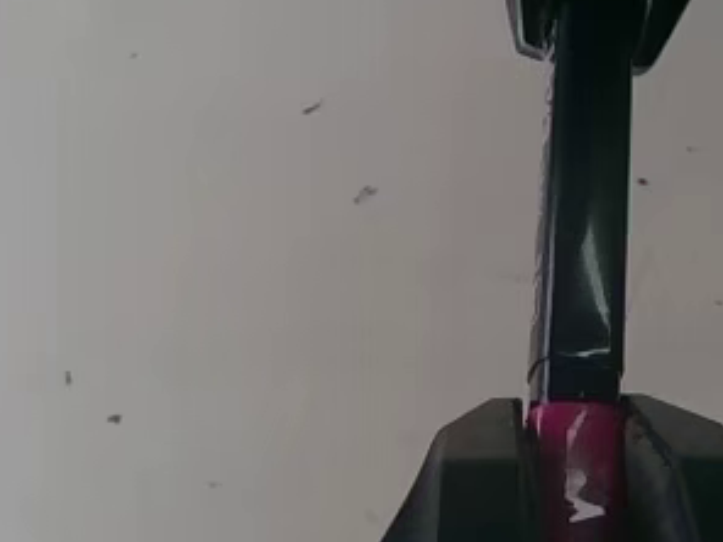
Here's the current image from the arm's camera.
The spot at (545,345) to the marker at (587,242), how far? 1.2 cm
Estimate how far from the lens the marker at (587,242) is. 9.7 cm
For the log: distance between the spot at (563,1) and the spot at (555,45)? 0.5 cm
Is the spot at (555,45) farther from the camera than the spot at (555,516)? Yes
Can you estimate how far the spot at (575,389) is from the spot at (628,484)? 1.1 cm
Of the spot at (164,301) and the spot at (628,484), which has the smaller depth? The spot at (628,484)
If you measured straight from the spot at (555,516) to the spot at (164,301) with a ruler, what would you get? 15.1 cm
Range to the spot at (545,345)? 9.4 cm
